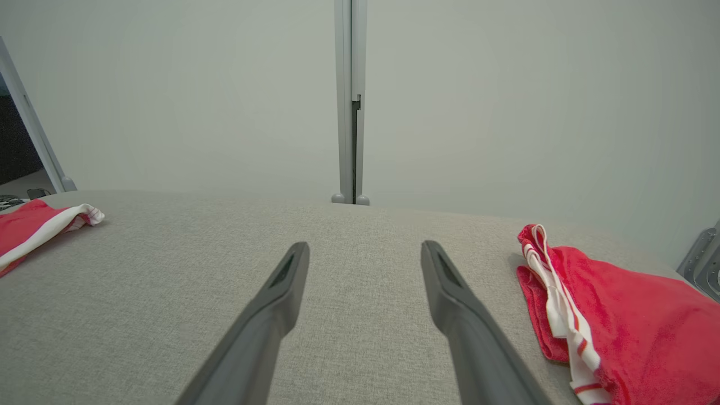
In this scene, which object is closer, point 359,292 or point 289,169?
point 359,292

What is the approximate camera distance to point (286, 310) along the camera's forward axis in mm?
80

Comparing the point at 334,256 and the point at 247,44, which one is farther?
the point at 247,44

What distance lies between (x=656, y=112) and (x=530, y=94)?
0.286 metres

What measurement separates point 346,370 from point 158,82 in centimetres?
90.0

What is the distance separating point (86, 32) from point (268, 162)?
58.1 centimetres

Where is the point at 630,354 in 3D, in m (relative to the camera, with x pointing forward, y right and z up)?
(0.180, 0.186, -0.089)

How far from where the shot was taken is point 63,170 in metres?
0.928

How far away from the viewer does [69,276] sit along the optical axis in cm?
27.4

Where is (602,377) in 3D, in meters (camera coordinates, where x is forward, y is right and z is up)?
(0.164, 0.150, -0.095)

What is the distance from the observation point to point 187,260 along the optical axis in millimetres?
298

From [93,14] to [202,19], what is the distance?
1.029 feet

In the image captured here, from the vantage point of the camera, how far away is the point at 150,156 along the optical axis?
849 mm

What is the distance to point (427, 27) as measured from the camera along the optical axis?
586 mm

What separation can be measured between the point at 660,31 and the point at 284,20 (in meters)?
0.796

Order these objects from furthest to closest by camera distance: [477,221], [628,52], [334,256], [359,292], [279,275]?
1. [628,52]
2. [477,221]
3. [334,256]
4. [359,292]
5. [279,275]

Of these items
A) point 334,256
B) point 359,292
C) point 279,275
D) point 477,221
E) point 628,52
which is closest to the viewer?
point 279,275

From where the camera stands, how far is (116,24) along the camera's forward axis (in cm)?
67.2

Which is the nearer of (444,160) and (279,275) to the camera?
(279,275)

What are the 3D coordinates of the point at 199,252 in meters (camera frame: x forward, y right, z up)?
(0.311, -0.180, -0.031)

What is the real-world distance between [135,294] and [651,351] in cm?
41.9

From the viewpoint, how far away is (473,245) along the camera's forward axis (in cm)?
34.5

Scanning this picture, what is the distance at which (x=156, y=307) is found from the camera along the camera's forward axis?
0.786 ft
